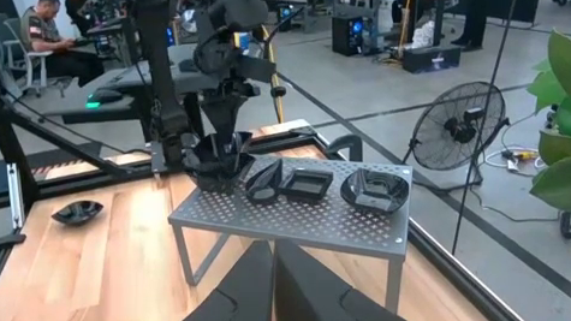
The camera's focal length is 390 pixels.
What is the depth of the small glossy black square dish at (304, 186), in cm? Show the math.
Actual size ≈ 6.3 cm
Edge pixels: (283, 183), (327, 188)
Apparent size = √((327 - 283)² + (188 - 183)²) = 44 px
Depth = focal length · actual size / apparent size = 390 · 6.3 / 44 = 55.8 cm
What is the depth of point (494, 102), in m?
2.019
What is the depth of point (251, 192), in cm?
56.7
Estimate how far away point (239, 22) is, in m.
0.509
